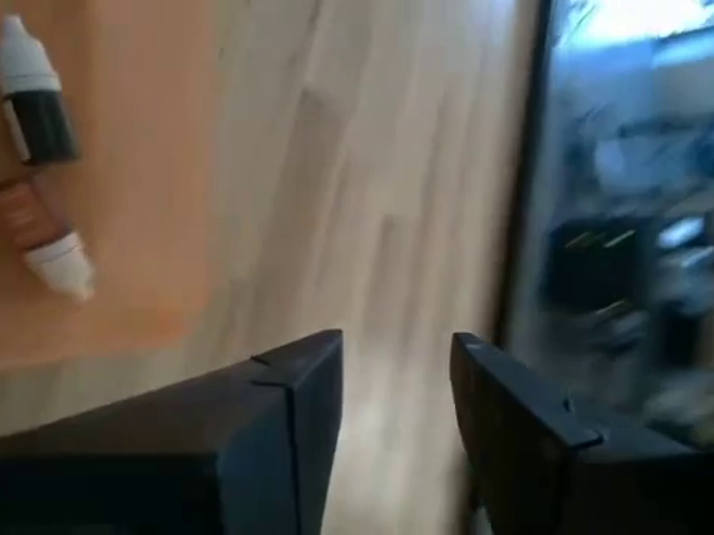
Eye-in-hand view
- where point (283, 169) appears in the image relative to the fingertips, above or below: Above.
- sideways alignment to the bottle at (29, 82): Left 12.1 cm.
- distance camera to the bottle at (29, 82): 16.1 cm.
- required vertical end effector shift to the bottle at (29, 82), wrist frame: Up 5.8 cm.
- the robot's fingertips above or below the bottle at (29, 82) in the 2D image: Below.
